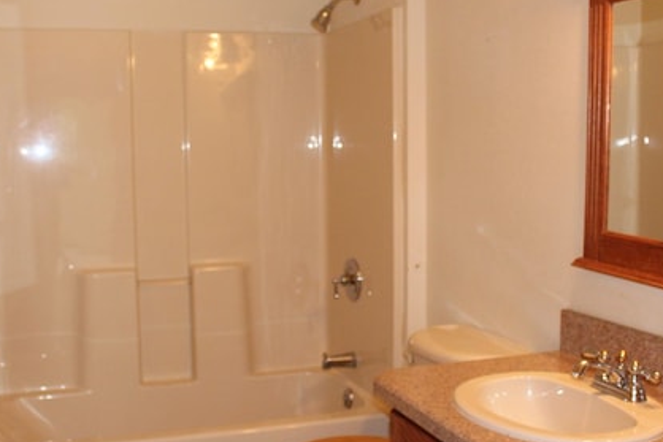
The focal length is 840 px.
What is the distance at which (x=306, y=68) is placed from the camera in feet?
12.5

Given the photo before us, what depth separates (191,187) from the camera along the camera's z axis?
12.1 ft

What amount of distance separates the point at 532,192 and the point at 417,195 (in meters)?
0.66

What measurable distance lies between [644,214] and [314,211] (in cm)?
214

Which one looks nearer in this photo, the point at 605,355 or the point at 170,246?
the point at 605,355

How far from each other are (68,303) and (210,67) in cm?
119

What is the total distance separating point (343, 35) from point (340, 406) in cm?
157

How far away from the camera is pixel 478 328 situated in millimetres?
2589

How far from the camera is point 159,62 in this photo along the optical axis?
361 cm

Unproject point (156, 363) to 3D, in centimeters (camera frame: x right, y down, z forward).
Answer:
(-77, 63, 367)

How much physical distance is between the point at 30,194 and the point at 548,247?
7.34 feet

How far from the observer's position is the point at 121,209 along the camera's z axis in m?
3.61

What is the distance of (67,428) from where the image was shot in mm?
3470

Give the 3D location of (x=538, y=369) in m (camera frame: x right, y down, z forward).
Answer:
(0.49, 0.35, 1.98)

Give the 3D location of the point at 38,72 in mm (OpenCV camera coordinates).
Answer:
(-1216, -619, 3465)

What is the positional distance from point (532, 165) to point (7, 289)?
2.28 meters

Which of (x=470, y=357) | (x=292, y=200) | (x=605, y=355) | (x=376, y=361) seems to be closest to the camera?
(x=605, y=355)

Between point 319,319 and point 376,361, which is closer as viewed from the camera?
point 376,361

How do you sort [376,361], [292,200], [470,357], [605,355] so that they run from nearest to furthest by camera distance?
[605,355], [470,357], [376,361], [292,200]

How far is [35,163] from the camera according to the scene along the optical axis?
138 inches

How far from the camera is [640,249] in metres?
1.88

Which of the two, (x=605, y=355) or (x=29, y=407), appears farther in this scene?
(x=29, y=407)

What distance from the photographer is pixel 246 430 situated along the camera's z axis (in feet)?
9.80
